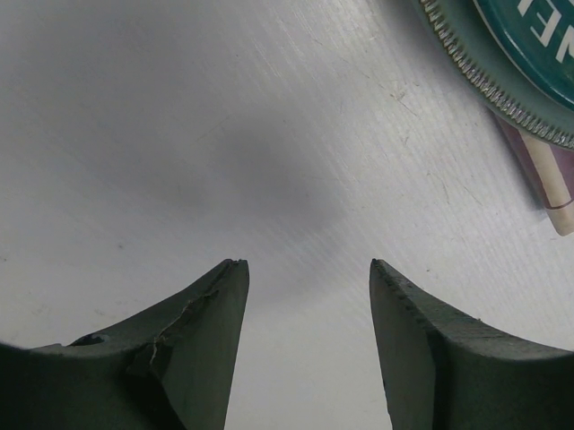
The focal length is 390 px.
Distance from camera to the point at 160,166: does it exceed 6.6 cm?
Yes.

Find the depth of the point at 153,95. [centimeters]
About 14.2 cm.

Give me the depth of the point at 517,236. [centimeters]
Its depth is about 17.8 cm.

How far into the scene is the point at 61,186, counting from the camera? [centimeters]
Approximately 16.0 cm.

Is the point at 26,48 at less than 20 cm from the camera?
Yes.

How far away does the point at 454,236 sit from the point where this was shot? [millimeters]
Depth: 178 mm.

